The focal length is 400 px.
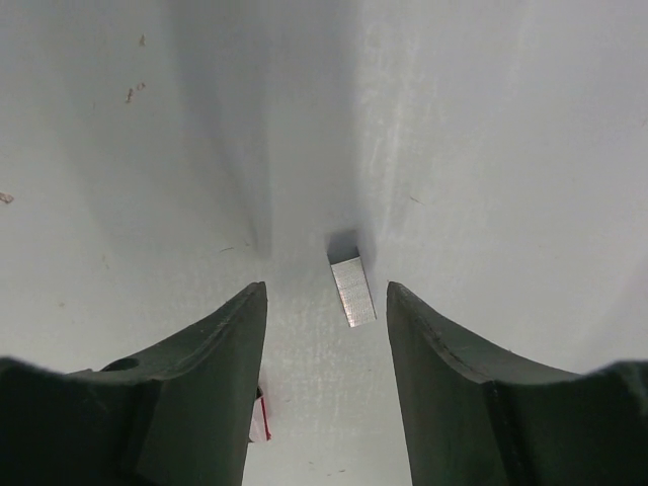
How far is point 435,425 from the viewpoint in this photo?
8.0cm

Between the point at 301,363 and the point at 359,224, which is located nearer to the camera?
the point at 359,224

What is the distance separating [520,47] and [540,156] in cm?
4.1

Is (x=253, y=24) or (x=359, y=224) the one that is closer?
(x=253, y=24)

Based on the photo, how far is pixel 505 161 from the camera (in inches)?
5.63

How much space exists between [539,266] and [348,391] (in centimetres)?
11.1

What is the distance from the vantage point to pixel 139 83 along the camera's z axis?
11.1cm

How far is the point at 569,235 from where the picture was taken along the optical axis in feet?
0.55

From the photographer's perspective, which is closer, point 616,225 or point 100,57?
point 100,57

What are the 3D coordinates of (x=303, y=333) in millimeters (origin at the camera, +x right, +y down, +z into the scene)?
(-11, 39, 177)

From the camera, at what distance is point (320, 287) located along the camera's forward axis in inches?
6.45

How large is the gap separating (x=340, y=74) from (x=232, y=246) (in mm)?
71

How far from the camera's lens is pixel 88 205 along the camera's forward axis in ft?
0.42

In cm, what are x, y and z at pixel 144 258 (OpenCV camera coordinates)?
(-6.7, 0.4, 14.4)

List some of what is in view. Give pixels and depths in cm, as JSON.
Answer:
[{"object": "table", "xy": [324, 303], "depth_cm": 16.9}]

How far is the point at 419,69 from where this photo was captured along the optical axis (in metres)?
0.12

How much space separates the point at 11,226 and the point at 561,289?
22.4cm

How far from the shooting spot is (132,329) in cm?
16.2
